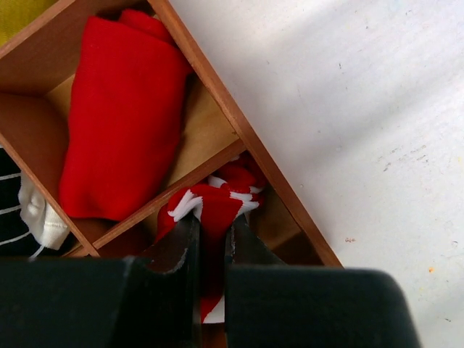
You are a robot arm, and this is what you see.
1. Any idea how wide the sock at (133, 72) is, in cm?
Roughly 4.6 cm.
2. From the image, estimate how long the sock at (133, 72) really is. (Unit: cm)
Roughly 8.9 cm.
